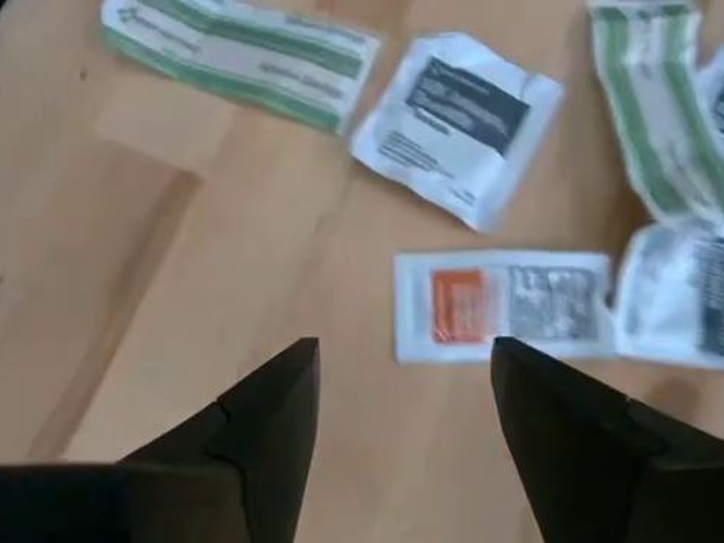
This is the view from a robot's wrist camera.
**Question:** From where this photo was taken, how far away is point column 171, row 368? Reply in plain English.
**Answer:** It's about 5.6 inches away.

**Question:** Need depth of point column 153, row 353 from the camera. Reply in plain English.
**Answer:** 5.6 inches from the camera.

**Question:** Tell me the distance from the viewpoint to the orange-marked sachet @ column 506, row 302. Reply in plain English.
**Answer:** The orange-marked sachet @ column 506, row 302 sits about 5.6 inches away.

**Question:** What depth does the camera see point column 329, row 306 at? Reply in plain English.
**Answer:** About 5.7 inches from the camera.

